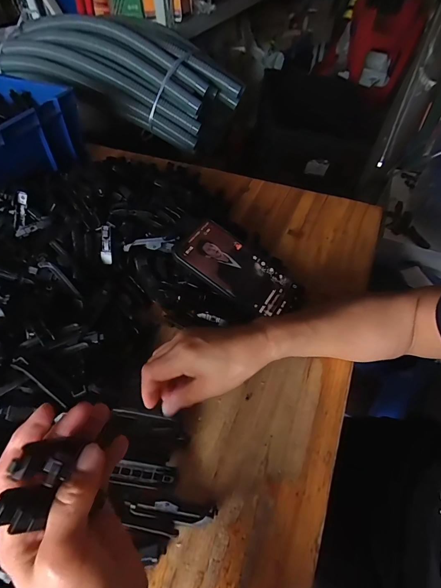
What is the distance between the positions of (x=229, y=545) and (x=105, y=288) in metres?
0.294

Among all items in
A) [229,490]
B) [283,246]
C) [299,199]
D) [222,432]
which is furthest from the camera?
[299,199]

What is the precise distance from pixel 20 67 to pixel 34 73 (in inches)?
1.64

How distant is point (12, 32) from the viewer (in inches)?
30.40

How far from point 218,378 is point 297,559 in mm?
154

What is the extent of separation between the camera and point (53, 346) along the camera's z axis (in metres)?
0.329

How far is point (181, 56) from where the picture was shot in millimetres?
777

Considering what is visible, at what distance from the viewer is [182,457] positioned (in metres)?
0.312

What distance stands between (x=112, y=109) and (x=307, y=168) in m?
0.799

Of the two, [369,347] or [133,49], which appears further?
[133,49]

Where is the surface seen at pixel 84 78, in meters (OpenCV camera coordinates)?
(-0.301, -0.476, 0.730)

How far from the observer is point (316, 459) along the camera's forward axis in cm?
31.0

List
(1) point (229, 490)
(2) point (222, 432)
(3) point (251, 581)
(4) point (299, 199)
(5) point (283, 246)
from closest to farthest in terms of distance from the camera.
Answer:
(3) point (251, 581), (1) point (229, 490), (2) point (222, 432), (5) point (283, 246), (4) point (299, 199)

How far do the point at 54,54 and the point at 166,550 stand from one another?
93.5 centimetres

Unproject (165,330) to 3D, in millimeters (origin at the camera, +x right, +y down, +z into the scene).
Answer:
(-66, 44, 400)

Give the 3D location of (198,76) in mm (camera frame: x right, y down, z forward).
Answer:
(-51, -511, 780)

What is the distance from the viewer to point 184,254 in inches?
15.66

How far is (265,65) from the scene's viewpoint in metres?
1.497

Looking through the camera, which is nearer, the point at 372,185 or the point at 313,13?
the point at 372,185

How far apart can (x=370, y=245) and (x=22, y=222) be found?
0.494m

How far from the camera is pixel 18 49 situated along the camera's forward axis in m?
0.758

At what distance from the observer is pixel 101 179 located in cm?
45.8

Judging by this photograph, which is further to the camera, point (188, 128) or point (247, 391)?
point (188, 128)
